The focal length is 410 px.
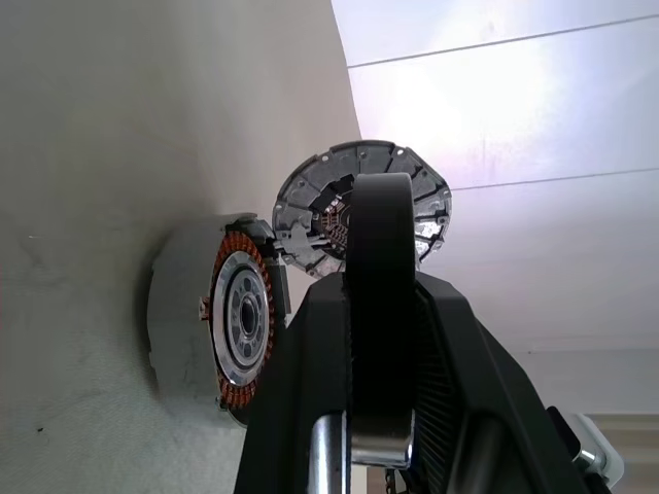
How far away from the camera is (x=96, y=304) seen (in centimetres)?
12.4

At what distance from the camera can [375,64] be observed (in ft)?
2.200

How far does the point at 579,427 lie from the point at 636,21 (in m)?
0.612

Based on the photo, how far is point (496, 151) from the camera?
0.768 metres

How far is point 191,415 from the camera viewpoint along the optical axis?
6.13 inches

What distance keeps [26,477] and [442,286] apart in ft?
0.359

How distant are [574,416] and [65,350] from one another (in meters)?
0.285

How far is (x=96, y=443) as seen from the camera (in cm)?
11.9

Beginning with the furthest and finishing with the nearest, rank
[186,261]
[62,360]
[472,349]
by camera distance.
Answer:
[186,261]
[62,360]
[472,349]

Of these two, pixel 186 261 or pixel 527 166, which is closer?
pixel 186 261

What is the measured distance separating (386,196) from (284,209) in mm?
103

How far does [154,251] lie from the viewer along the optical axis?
0.158 m

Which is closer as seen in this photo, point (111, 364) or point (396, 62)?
point (111, 364)

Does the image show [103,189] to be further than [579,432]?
No

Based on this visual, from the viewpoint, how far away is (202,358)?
0.139m

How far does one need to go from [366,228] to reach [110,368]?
3.85 inches

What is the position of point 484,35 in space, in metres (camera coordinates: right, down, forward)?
(0.232, -0.329, 0.618)

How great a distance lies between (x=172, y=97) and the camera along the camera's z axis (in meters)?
0.178

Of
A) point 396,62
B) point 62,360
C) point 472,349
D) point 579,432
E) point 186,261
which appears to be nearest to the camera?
point 472,349

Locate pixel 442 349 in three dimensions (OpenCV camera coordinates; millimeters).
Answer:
(17, 16, 64)

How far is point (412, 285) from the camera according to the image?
0.079m

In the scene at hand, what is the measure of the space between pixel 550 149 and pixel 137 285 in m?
0.793

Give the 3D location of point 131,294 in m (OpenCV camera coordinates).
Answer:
(-0.071, 0.016, 0.141)
